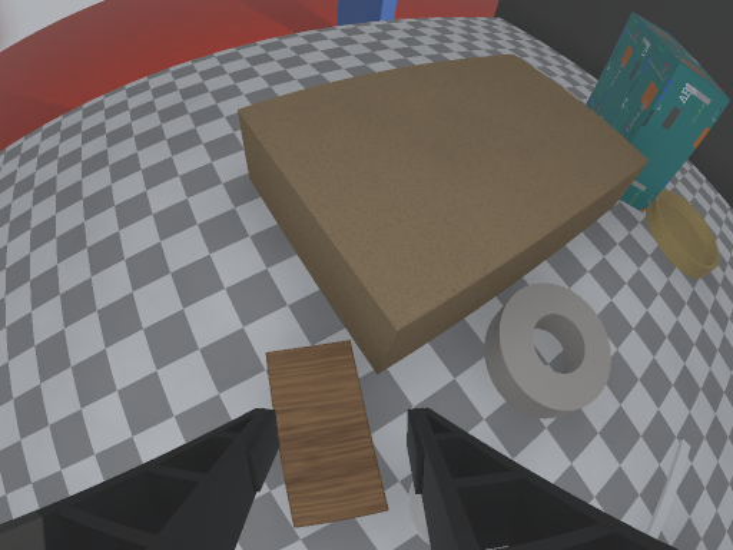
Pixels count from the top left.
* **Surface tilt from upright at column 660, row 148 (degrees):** 0
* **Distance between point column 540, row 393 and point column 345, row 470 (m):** 0.091
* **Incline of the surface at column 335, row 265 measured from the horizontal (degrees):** 90
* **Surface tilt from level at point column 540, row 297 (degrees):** 0
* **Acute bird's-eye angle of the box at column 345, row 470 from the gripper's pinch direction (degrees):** 79
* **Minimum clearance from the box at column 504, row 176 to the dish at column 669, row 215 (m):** 0.040
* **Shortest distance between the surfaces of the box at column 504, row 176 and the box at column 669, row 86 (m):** 0.005
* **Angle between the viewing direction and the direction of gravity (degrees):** 32
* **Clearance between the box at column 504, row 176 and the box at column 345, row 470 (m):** 0.005
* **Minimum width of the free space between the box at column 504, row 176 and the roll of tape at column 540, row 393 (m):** 0.007
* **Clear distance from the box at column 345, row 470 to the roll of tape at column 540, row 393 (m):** 0.065
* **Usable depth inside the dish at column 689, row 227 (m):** 0.013
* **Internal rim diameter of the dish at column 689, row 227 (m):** 0.079
